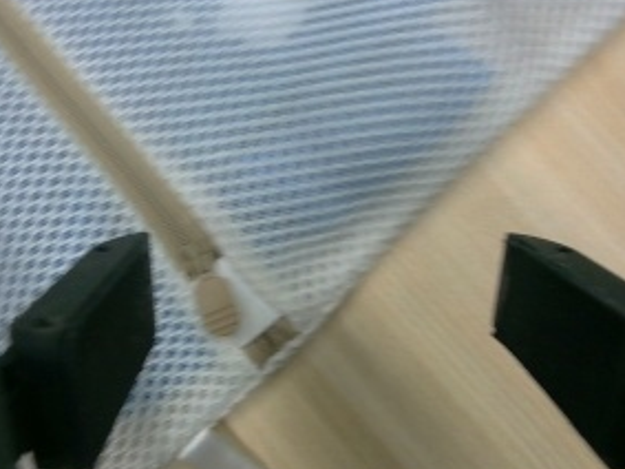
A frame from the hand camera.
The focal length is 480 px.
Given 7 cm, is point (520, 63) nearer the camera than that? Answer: Nope
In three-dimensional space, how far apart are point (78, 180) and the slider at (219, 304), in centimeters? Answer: 5.9
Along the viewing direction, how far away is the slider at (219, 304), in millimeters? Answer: 145
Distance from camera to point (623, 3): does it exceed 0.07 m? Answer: Yep
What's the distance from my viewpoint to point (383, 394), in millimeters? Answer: 148
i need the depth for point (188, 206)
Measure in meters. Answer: 0.148
